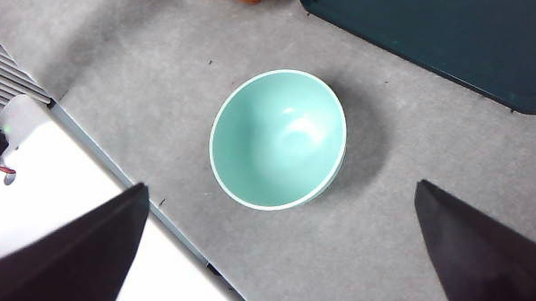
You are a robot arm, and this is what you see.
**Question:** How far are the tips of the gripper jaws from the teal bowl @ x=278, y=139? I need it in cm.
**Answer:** Approx. 26.5 cm.

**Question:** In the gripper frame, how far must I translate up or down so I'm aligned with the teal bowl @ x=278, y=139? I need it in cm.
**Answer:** Down 10.6 cm.

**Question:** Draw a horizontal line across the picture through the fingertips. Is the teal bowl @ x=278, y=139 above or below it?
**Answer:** Above.

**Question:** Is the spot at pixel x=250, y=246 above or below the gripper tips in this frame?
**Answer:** Below.

